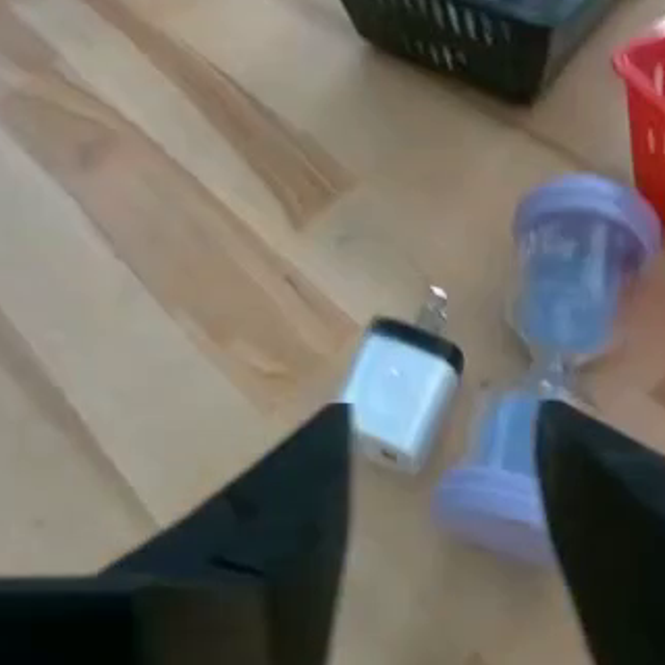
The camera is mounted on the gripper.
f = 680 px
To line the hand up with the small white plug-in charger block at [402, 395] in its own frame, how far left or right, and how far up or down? left 0.3 inches; down 1.1 inches
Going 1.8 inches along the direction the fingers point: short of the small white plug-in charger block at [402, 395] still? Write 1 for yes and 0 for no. 1
